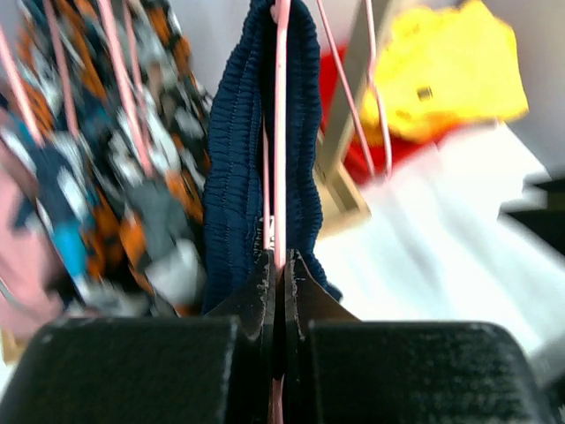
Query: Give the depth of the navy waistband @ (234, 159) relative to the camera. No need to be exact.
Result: 0.16 metres
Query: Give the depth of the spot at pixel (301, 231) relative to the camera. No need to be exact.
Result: 0.16 metres
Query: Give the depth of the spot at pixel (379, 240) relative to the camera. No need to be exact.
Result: 0.60 metres
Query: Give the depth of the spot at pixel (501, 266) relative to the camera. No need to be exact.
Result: 0.60 metres
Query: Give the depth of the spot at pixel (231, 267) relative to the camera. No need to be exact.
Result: 0.16 metres
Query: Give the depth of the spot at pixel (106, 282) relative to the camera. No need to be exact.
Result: 0.21 metres
